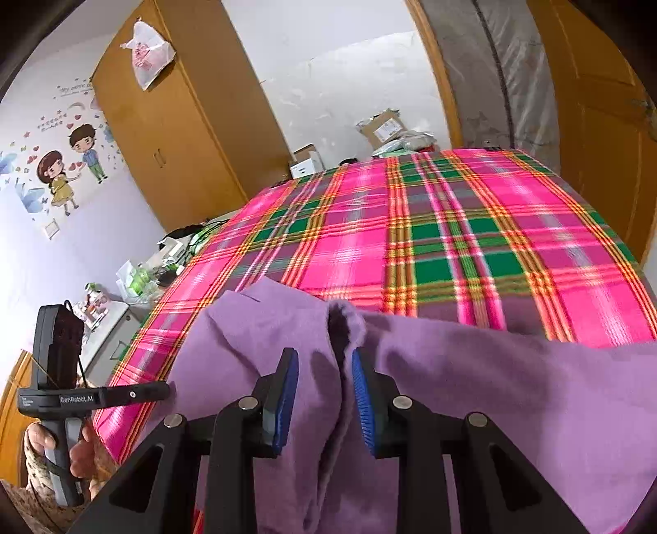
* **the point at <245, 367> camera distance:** 0.18 metres
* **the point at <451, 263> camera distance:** 0.23 metres
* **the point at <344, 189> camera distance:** 0.48 metres
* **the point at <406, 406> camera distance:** 0.07 metres
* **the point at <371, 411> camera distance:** 0.07 metres
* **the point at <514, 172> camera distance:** 0.34 metres
